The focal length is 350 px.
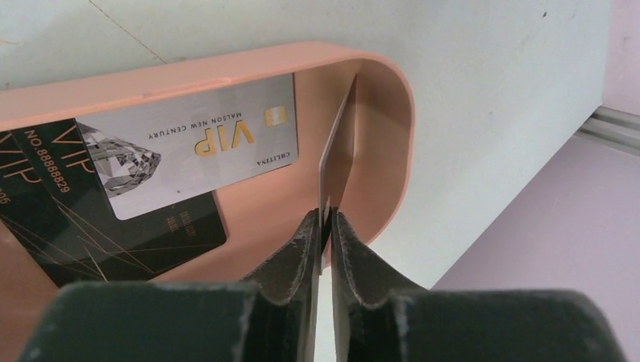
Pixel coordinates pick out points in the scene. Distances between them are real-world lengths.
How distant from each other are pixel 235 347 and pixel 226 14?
0.139 meters

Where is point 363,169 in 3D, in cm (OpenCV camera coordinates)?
(2.5, -0.6, 19.8)

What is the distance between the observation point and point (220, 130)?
0.150 meters

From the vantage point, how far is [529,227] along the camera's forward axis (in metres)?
0.382

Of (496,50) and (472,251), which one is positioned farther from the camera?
(472,251)

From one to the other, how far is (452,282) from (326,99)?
0.306 meters

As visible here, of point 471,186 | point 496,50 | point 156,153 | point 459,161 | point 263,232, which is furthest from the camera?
point 471,186

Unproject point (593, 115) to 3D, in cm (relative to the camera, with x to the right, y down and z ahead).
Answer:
(32.0, -7.6, 39.4)

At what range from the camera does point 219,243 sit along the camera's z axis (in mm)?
178

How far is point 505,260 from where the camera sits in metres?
0.377

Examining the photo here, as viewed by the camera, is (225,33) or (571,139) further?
(571,139)

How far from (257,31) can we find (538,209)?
379 mm

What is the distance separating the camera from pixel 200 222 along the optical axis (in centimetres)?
16.6

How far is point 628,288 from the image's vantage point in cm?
31.1

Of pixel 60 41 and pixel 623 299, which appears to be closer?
pixel 60 41

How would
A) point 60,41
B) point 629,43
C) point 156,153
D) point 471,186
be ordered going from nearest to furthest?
point 60,41 → point 156,153 → point 471,186 → point 629,43

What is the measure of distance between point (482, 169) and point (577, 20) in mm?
139

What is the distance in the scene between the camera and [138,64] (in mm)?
131

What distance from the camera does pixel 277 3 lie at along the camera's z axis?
147 mm

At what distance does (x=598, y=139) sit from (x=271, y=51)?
16.72 inches

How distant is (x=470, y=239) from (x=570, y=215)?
0.128m

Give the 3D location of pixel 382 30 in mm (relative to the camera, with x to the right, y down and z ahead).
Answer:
(33, -79, 180)

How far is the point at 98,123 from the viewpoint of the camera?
0.404 ft
